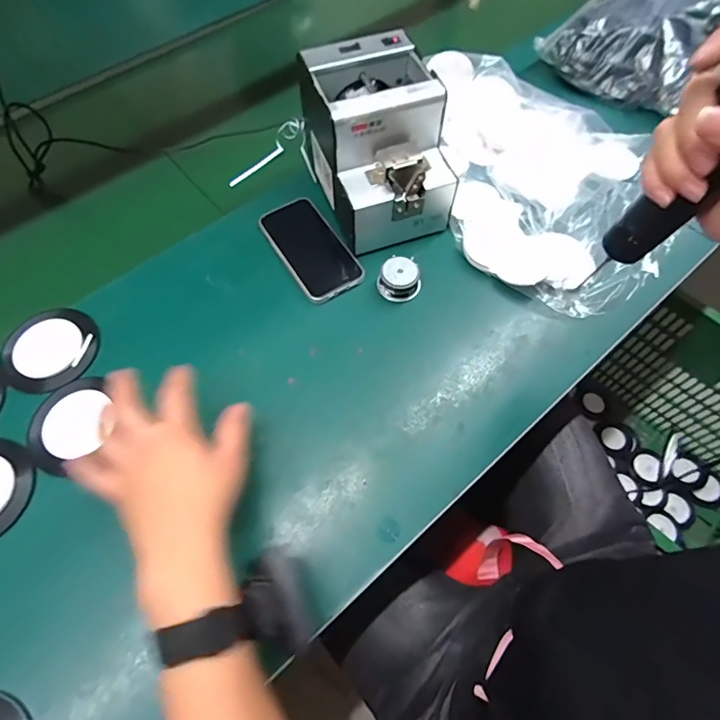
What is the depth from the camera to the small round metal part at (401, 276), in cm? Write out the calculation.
Edges: (398, 256), (398, 302)
Actual size across the view ≈ 5.3 cm
Size in pixels = 302 − 256 = 46 px
Focal length ≈ 440 px
Depth = focal length × actual size ÷ size in pixels = 440 × 5.3 ÷ 46 = 50.7 cm
